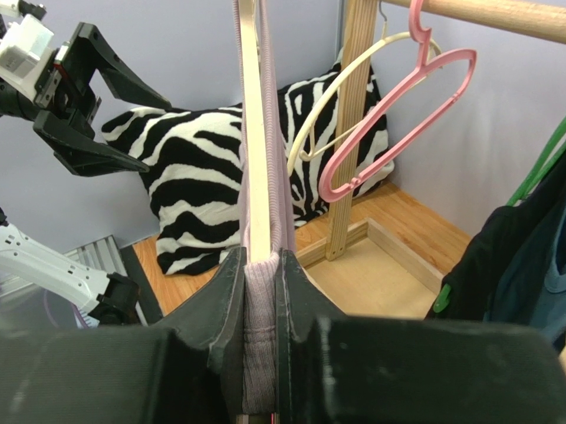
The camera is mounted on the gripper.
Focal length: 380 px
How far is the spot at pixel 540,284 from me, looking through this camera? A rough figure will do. 449 mm
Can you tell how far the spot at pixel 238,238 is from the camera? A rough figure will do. 907 mm
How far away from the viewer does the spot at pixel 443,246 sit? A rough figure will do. 914 mm
